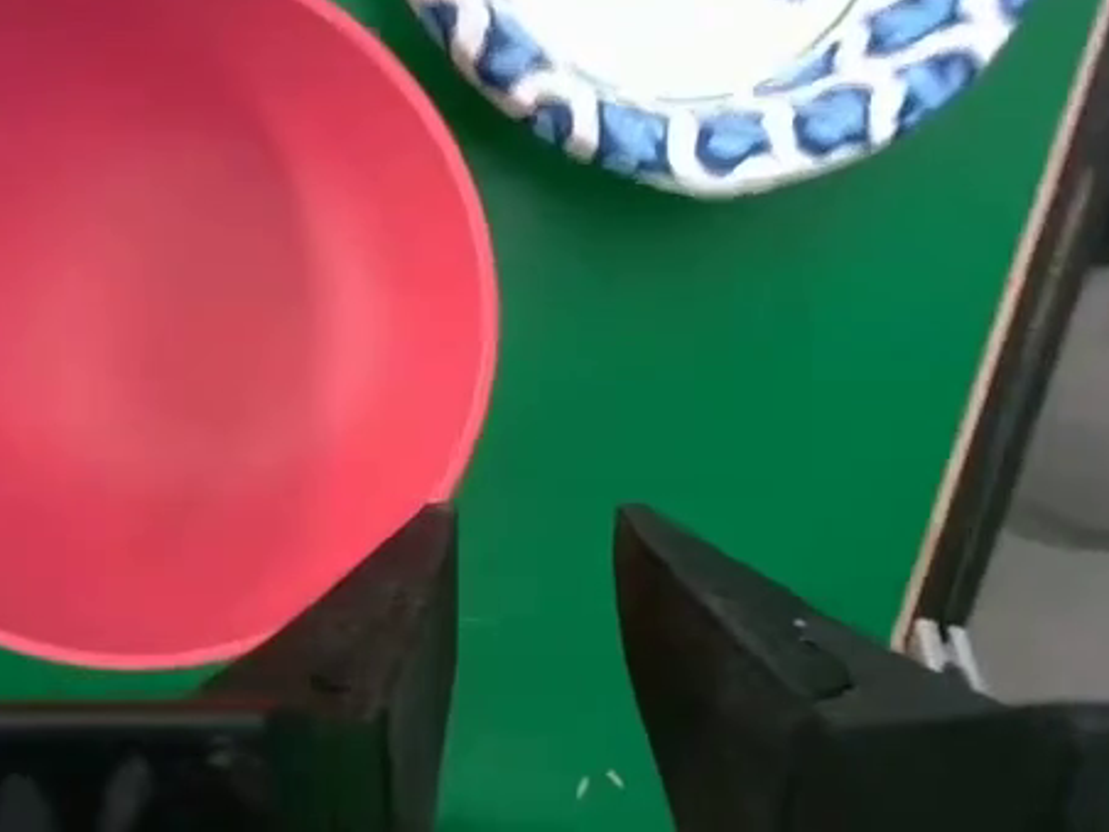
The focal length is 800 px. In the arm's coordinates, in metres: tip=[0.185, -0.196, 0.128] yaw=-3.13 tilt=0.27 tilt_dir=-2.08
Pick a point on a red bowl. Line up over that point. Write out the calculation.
Red bowl: pixel (118, 288)
Where the gripper would land: (475, 453)
Gap right in the picture ≈ -0.089 m
Gap up in the picture ≈ 0.036 m
Picture right, in the arm's axes = (cos(yaw), sin(yaw)) = (cos(-3.13), sin(-3.13)) = (-1.000, -0.012)
Picture up, in the arm's axes = (-sin(yaw), cos(yaw)) = (0.012, -1.000)
Move = gap right · picture right + gap up · picture up = -0.089 · (-1.000, -0.012) + 0.036 · (0.012, -1.000) = (0.089, -0.035) m
Target = tip + move = (0.185, -0.196) + (0.089, -0.035) = (0.274, -0.231) m
Distance to move = √(0.089² + (-0.035)²) = 0.096 m
Already lined up (within 0.02 m)? 0.096 ≥ 0.02, so no
